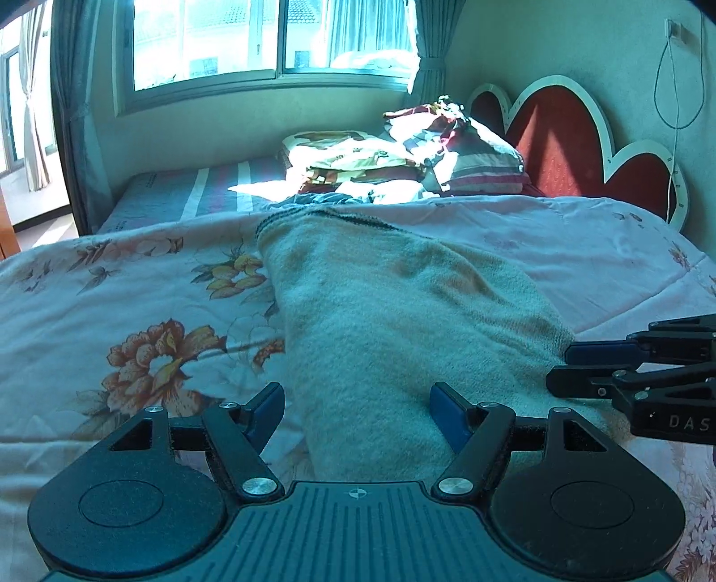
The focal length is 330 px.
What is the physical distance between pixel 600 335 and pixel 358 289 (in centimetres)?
26.6

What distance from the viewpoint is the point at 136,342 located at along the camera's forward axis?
0.238 meters

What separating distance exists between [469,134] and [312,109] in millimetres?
864

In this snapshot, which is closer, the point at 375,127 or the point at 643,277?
the point at 643,277

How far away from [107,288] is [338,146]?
131.1 centimetres

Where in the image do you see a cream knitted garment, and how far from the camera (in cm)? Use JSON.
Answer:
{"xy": [381, 305], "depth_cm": 22.2}

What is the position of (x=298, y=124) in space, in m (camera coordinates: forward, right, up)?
(1.593, -0.322, 1.005)

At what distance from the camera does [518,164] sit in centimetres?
124.4

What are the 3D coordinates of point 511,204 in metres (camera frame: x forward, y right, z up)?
(0.514, 0.265, 0.182)

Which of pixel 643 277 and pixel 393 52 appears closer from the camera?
pixel 643 277

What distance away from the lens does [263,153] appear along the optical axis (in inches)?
63.91

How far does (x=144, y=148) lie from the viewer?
1348mm

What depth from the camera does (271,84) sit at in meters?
1.431

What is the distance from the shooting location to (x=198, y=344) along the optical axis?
246mm

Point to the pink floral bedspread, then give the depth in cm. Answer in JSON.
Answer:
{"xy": [112, 291], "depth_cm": 28.8}

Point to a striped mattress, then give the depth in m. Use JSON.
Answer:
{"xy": [188, 197], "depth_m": 1.207}

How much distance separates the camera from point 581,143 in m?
1.090

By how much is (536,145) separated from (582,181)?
335 mm

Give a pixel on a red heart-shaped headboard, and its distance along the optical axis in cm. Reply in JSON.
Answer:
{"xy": [560, 148], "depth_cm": 121.8}

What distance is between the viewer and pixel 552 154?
4.164ft

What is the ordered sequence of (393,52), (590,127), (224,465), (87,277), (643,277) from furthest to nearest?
(393,52)
(590,127)
(643,277)
(87,277)
(224,465)
